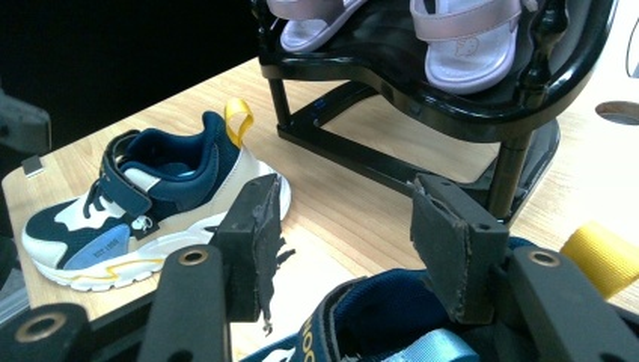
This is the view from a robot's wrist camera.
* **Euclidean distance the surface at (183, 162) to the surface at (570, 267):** 27.5 cm.
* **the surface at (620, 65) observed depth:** 40.3 cm.
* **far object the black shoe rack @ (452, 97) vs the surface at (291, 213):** The surface at (291, 213).
